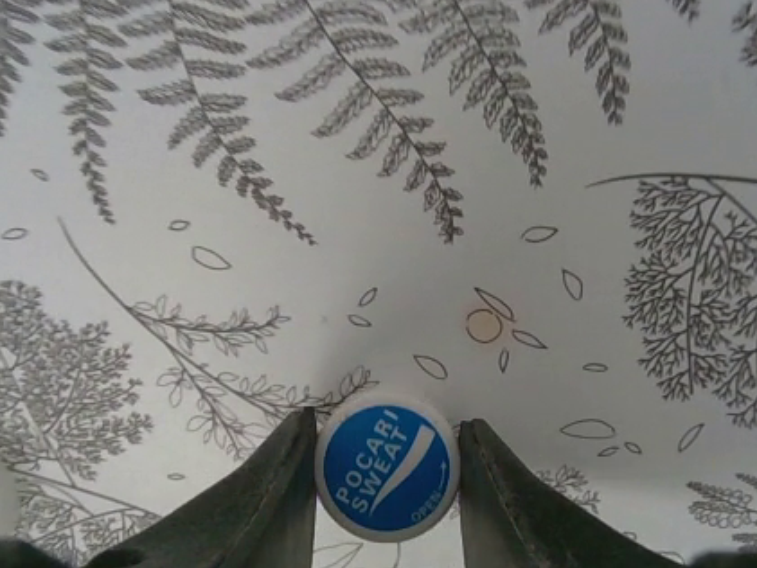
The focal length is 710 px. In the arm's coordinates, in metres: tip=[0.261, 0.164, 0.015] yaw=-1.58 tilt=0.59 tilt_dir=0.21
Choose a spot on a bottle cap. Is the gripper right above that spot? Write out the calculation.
Bottle cap: pixel (385, 448)
Where the gripper would land: (390, 429)
Error right in the picture ≈ 0.001 m
Error up in the picture ≈ 0.003 m
Picture right, in the arm's axes = (cos(yaw), sin(yaw)) = (cos(-1.58), sin(-1.58)) = (-0.009, -1.000)
Picture up, in the arm's axes = (-sin(yaw), cos(yaw)) = (1.000, -0.009)
Move = error right × picture right + error up × picture up = 0.001 × (-0.009, -1.000) + 0.003 × (1.000, -0.009) = (0.003, -0.001) m
New position = tip + move = (0.261, 0.164) + (0.003, -0.001) = (0.264, 0.163) m
Length of the move = √(0.003² + (-0.001)²) = 0.003 m
Lined up (within 0.02 m)? 0.003 < 0.02, so yes
